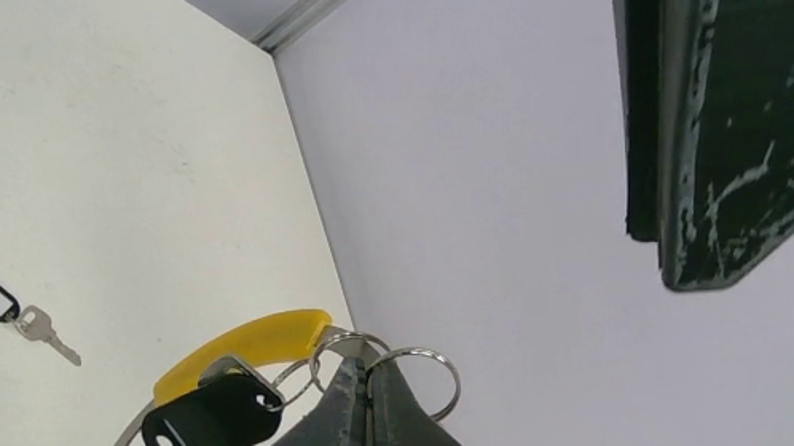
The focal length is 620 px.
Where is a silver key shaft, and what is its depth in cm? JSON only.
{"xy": [32, 324], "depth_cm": 42.2}
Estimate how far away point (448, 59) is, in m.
0.78
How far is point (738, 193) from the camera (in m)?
0.11
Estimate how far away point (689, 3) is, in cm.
9.1
